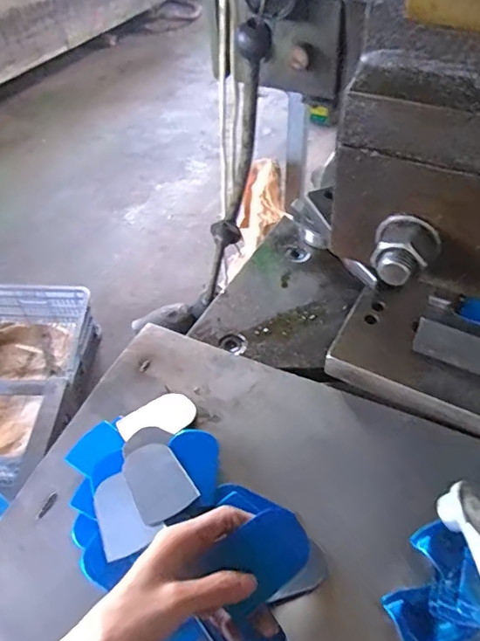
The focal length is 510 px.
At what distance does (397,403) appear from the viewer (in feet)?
1.521

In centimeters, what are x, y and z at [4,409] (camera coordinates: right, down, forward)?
(-69.0, 26.0, 150.4)

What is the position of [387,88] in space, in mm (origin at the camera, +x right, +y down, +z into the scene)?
(75, -118, 261)

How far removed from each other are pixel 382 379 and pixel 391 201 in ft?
0.710

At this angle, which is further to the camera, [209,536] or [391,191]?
[209,536]

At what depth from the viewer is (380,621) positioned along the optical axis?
0.372 metres

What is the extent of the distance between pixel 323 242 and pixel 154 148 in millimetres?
2319

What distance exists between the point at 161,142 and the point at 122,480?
2.582m

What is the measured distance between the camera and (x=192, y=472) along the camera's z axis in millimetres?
427

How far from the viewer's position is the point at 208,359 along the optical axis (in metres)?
0.520

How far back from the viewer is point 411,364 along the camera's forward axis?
483 mm

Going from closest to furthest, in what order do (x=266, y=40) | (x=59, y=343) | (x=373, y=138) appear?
(x=373, y=138) < (x=266, y=40) < (x=59, y=343)

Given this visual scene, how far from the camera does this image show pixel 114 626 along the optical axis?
0.920 feet

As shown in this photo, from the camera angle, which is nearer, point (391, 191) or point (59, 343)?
point (391, 191)

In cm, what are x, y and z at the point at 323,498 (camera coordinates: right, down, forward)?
(6.9, 14.7, 42.4)

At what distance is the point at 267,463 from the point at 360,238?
0.717 feet

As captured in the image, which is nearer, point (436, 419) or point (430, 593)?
point (430, 593)

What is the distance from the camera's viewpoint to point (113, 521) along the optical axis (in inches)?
15.56

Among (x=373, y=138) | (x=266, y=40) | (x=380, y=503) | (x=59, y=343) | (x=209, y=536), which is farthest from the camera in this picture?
(x=59, y=343)

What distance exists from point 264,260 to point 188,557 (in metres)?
0.378

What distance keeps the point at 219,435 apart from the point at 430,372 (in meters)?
0.204

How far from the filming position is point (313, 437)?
453 mm

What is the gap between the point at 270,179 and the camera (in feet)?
5.196
